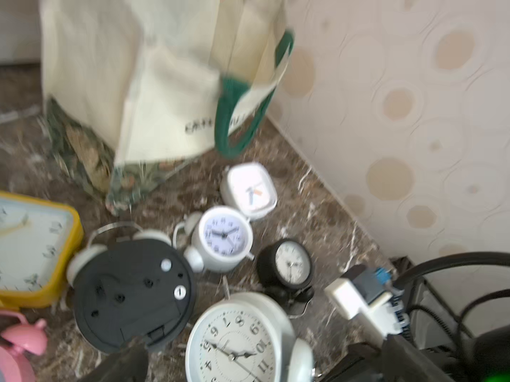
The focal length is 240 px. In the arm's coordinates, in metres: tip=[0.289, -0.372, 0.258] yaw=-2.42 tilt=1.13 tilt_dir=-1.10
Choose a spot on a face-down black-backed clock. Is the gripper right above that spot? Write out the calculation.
Face-down black-backed clock: at (133, 292)
Where the gripper would land: (164, 372)
Offset right in the image ≈ -0.055 m
Offset up in the image ≈ 0.067 m
Image right, in the arm's axes = (cos(yaw), sin(yaw)) = (cos(-2.42), sin(-2.42)) = (-0.751, -0.661)
Image up, in the arm's axes = (-sin(yaw), cos(yaw)) = (0.661, -0.751)
Move = offset right × image right + offset up × image up = -0.055 × (-0.751, -0.661) + 0.067 × (0.661, -0.751) = (0.086, -0.014) m
Goal = tip + move = (0.289, -0.372) + (0.086, -0.014) = (0.375, -0.386) m
Distance to move = √(0.086² + (-0.014)²) = 0.087 m
Lined up (within 0.02 m)? 0.087 ≥ 0.02, so no
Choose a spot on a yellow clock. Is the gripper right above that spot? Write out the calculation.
Yellow clock: at (0, 240)
Where the gripper would land: (164, 372)
Offset right in the image ≈ -0.187 m
Offset up in the image ≈ 0.102 m
Image right, in the arm's axes = (cos(yaw), sin(yaw)) = (cos(-2.42), sin(-2.42)) = (-0.751, -0.661)
Image up, in the arm's axes = (-sin(yaw), cos(yaw)) = (0.661, -0.751)
Move = offset right × image right + offset up × image up = -0.187 × (-0.751, -0.661) + 0.102 × (0.661, -0.751) = (0.208, 0.047) m
Goal = tip + move = (0.289, -0.372) + (0.208, 0.047) = (0.497, -0.325) m
Distance to move = √(0.208² + 0.047²) = 0.213 m
Lined up (within 0.02 m)? 0.213 ≥ 0.02, so no
